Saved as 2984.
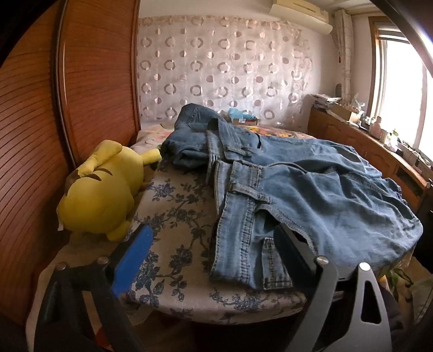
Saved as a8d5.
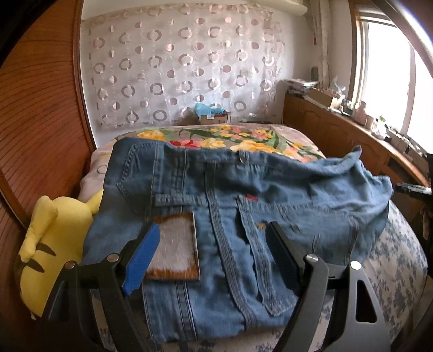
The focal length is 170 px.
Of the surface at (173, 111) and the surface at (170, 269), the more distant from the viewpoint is the surface at (173, 111).
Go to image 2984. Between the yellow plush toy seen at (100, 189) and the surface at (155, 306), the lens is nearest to the surface at (155, 306).
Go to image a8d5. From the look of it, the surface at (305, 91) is 149.3 cm from the camera.
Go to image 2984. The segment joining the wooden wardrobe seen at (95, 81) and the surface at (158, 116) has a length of 146.2 cm.
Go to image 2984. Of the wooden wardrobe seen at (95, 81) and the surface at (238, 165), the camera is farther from the wooden wardrobe seen at (95, 81).
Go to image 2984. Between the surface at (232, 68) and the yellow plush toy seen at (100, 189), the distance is 191.9 cm.
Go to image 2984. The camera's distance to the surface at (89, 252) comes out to 33.9 cm.
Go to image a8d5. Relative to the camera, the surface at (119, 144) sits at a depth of 25.2 cm.
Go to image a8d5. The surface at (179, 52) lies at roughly 129.4 cm from the camera.
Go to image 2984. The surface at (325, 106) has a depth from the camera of 159.4 cm.
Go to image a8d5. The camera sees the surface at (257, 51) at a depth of 139.7 cm.
